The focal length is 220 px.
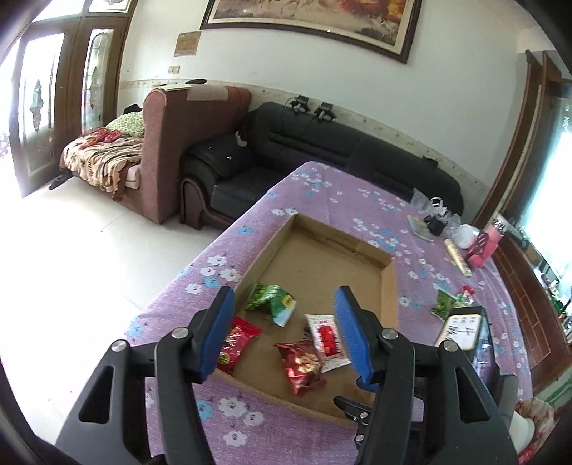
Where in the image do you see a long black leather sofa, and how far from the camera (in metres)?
[357, 153], 1.430 metres

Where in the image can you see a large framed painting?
(307, 21)

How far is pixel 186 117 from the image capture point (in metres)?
1.05

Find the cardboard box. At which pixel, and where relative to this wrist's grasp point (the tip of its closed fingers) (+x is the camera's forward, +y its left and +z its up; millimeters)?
(389, 286), offset (200, -176, -49)

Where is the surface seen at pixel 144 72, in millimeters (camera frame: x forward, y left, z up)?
(1635, 1623, 1915)

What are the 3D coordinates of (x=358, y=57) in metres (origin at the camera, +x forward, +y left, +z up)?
(1.217, -0.582, 1.392)

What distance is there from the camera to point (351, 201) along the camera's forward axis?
23.88 inches

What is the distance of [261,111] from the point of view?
4.885 ft

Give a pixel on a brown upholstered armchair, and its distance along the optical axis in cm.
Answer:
[186,142], 118.0 cm

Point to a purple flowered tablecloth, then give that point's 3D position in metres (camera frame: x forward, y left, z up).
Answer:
(321, 182), at (0.631, -0.113, 0.157)

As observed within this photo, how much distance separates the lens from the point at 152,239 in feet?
4.08

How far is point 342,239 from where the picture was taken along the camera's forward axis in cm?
37.7

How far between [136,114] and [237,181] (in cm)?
154.4

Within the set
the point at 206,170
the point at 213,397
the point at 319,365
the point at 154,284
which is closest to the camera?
the point at 213,397

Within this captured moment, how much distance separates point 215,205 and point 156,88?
79.5 centimetres

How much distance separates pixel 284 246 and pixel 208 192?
1.04 m

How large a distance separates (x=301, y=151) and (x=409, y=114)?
3.154 ft

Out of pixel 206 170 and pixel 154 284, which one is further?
pixel 206 170

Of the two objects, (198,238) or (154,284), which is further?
(198,238)

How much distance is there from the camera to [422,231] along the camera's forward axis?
1.887ft

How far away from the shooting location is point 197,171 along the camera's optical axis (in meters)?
1.22

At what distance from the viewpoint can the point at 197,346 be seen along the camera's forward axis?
2.68 inches
